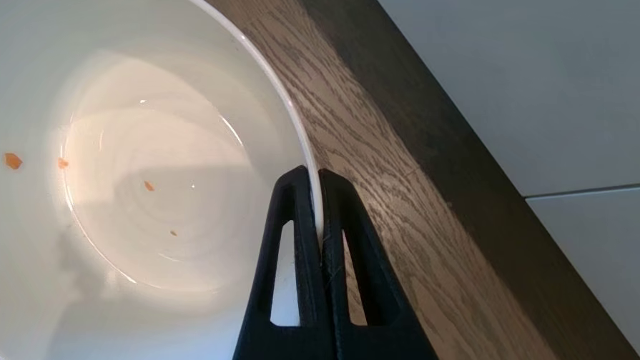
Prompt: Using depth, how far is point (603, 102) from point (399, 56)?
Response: Approximately 35 centimetres.

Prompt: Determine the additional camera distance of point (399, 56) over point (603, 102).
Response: Approximately 32 centimetres.

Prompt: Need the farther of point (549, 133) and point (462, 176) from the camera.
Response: Point (462, 176).

